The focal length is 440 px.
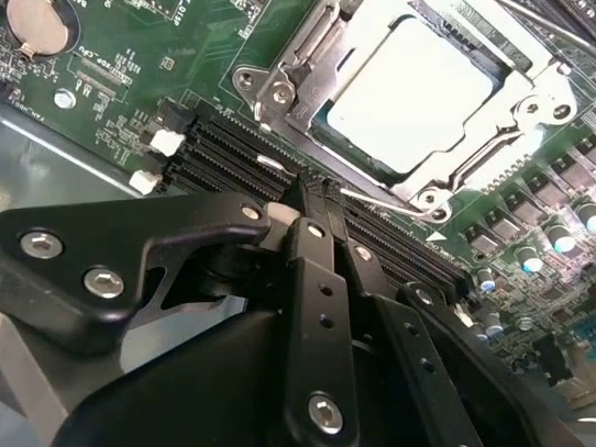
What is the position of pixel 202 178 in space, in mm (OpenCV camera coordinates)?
(-38, -18, 175)

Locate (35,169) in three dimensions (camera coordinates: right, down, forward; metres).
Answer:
(-0.097, -0.020, 0.157)

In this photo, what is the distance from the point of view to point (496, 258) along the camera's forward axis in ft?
0.64

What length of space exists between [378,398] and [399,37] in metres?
0.10

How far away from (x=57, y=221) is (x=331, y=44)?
0.322 ft

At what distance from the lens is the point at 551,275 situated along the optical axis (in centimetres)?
19.8

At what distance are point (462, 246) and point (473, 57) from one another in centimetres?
8.3

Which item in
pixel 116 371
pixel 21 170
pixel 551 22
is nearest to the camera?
pixel 116 371

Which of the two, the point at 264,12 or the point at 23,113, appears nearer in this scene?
the point at 264,12

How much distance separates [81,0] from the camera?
0.14 meters

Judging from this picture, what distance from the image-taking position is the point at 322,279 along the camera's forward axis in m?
0.10

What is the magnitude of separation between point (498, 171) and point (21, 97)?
0.18m

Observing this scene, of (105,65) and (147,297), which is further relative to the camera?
(105,65)

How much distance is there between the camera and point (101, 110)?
0.16 metres

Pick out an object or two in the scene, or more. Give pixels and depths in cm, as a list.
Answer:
- cpu cover (316,41): 13.7 cm
- single cpu (409,95): 14.3 cm

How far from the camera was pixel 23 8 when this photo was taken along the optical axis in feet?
0.44

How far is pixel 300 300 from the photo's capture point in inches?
3.34

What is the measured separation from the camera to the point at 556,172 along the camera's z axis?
0.529 ft
